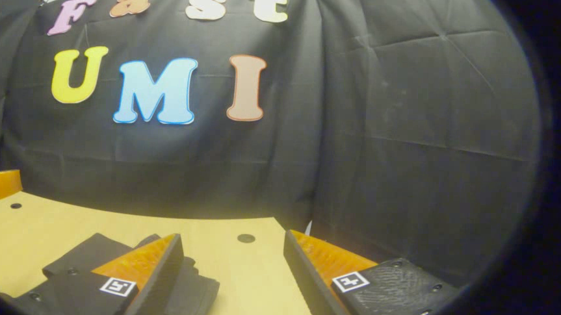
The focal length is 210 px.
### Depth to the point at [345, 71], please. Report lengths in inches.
Approx. 29.7in

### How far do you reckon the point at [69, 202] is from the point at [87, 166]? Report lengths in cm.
Approx. 23.6cm

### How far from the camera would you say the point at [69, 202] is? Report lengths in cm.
Approx. 51.4cm

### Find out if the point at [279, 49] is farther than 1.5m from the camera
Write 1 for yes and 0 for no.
0

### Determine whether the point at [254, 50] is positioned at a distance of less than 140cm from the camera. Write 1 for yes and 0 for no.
1

